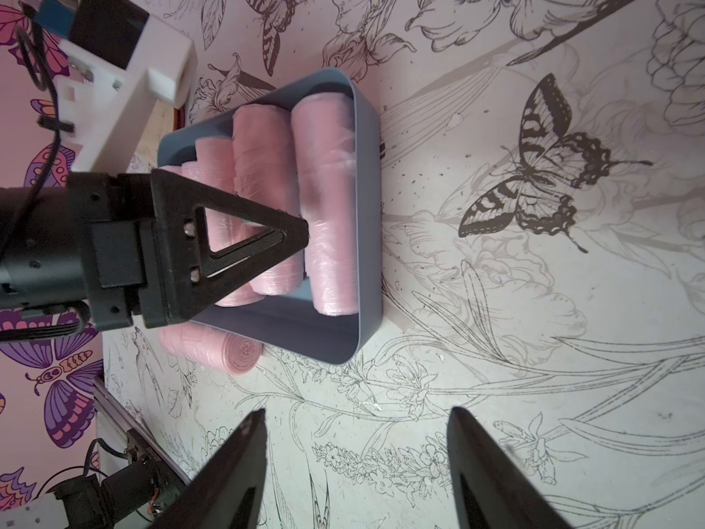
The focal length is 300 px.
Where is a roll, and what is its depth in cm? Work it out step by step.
Position in the image: (321, 114)
Edge pixels: (300, 206), (355, 202)
Apparent size = √((355 − 300)² + (206 − 202)²) = 55 px
Physical size ≈ 3.8 cm
Depth = focal length × physical size / apparent size = 300 × 3.8 / 55 = 20.7 cm
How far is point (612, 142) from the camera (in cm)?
14.8
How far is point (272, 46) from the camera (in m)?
0.27
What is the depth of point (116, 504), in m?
0.44
